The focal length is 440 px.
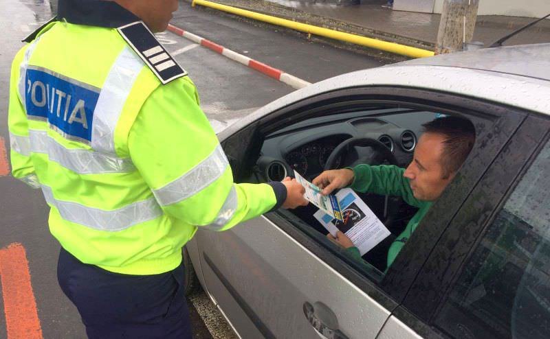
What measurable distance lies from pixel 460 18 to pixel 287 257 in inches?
186

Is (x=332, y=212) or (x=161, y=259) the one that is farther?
(x=332, y=212)

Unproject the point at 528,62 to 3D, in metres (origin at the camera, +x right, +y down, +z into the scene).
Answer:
(0.73, -0.31, 1.28)

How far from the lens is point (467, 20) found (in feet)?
17.2

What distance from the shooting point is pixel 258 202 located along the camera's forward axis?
1.34m

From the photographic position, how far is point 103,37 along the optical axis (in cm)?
111

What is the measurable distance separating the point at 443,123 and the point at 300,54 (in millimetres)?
7617

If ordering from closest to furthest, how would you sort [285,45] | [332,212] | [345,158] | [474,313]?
[474,313]
[332,212]
[345,158]
[285,45]

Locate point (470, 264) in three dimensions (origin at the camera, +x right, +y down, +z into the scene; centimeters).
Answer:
(47, 23, 106)

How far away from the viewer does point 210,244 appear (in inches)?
82.4

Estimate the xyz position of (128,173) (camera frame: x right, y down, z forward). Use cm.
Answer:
(-40, 1, 121)

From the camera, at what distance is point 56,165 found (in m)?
1.30

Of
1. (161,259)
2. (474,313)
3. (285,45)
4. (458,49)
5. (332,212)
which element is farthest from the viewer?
(285,45)

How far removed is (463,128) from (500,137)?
27cm

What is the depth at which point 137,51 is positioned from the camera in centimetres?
108

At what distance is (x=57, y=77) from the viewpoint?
1179 mm

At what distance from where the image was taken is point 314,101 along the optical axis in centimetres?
160

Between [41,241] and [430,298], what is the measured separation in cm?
299

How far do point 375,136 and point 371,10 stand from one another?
1064cm

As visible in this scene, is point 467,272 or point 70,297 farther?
point 70,297

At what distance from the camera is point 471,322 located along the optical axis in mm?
1056

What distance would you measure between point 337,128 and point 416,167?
85cm
